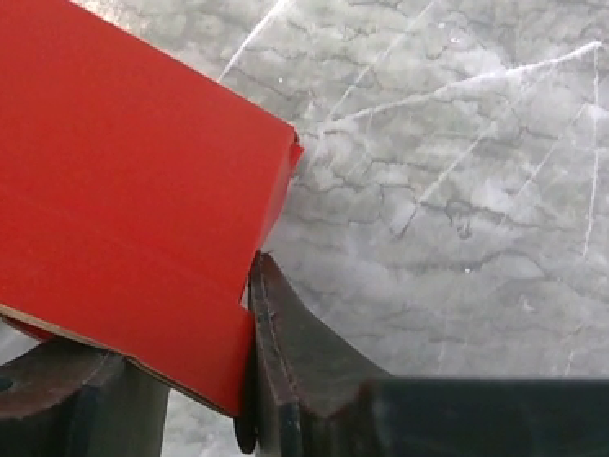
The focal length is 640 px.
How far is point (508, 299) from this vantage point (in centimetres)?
22.1

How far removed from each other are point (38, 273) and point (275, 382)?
5.0 centimetres

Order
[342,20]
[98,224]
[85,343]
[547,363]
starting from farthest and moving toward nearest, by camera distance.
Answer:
[547,363]
[342,20]
[98,224]
[85,343]

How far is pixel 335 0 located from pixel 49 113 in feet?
0.340

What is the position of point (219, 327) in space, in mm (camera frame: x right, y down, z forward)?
(-15, 18, 116)

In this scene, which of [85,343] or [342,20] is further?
[342,20]

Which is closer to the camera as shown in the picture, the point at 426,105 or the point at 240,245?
the point at 240,245

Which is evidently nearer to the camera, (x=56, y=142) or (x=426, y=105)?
(x=56, y=142)

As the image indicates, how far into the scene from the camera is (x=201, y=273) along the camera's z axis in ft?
0.402

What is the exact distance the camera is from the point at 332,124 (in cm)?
20.4

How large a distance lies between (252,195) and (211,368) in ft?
0.160

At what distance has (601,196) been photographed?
22.0 centimetres

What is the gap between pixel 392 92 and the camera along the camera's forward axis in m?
0.205

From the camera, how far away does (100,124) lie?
137 millimetres

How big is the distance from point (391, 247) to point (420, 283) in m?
0.015

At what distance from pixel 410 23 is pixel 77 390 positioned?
167 mm

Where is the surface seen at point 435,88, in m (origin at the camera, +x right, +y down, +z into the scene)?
(0.041, -0.044, 0.207)

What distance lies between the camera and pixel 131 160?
13.4 centimetres

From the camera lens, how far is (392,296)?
21.5 centimetres

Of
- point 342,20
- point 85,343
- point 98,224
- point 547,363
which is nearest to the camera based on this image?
point 85,343

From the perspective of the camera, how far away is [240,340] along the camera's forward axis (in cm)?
11.7

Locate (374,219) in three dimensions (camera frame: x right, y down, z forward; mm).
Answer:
(22, -3, 210)

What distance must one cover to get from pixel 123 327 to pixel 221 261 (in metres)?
0.032
